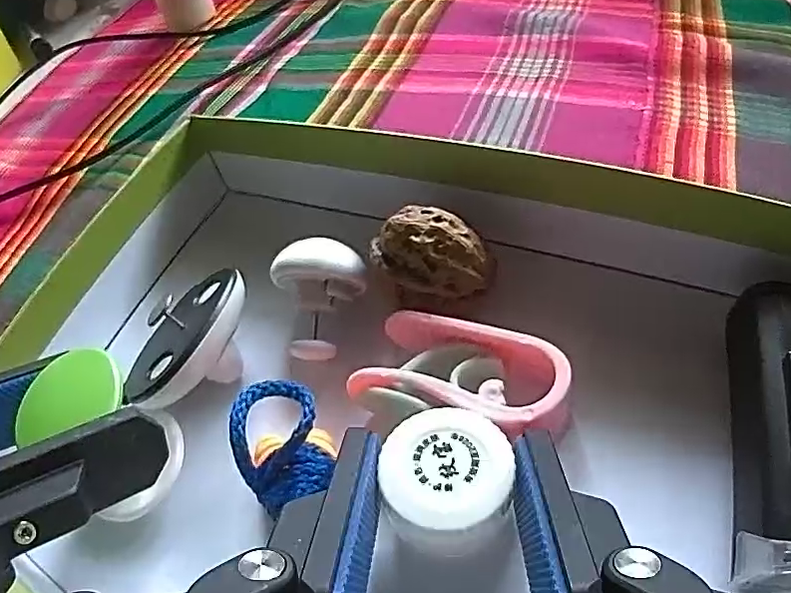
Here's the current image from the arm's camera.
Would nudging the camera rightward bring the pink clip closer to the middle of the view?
Yes

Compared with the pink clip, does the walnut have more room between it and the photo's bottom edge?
Yes

